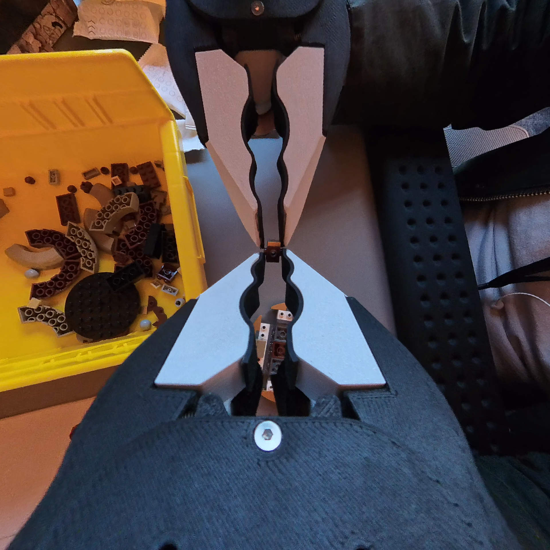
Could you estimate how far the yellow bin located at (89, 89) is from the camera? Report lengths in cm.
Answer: 18
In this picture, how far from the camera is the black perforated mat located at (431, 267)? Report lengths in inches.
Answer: 10
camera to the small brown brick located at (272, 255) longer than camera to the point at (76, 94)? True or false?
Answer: false
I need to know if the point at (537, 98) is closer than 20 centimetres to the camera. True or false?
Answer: false
